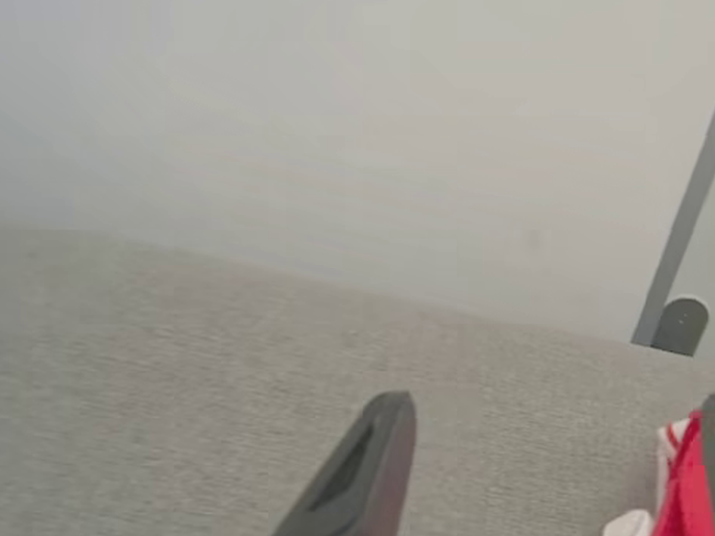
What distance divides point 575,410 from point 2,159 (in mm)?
482

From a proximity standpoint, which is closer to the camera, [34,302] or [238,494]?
[238,494]

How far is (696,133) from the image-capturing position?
510 mm

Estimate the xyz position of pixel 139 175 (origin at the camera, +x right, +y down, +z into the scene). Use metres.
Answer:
(-0.158, -0.068, 0.607)

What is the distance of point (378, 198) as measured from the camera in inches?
22.88

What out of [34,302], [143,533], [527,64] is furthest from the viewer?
[527,64]

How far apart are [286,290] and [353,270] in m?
0.230

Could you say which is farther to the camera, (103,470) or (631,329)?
(631,329)

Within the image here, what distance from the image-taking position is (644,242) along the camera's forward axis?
0.561 meters

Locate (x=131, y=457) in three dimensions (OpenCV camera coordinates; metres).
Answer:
(-0.079, 0.069, 0.291)

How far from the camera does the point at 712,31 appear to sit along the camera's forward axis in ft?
1.541

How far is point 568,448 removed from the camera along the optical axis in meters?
0.311

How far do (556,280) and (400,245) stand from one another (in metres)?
0.132

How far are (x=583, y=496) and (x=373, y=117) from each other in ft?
1.109

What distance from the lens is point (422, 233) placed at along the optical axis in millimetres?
590

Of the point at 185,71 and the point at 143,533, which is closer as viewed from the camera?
the point at 143,533

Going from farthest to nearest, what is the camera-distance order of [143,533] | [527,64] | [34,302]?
[527,64]
[34,302]
[143,533]

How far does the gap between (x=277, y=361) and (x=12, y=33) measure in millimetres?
354

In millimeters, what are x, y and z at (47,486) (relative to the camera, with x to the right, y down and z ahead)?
(-102, 75, 278)

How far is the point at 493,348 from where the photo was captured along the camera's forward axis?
36.6cm

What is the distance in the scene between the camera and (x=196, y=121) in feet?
1.883

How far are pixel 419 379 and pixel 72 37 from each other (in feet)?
1.208

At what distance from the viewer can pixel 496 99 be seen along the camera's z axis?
20.52 inches
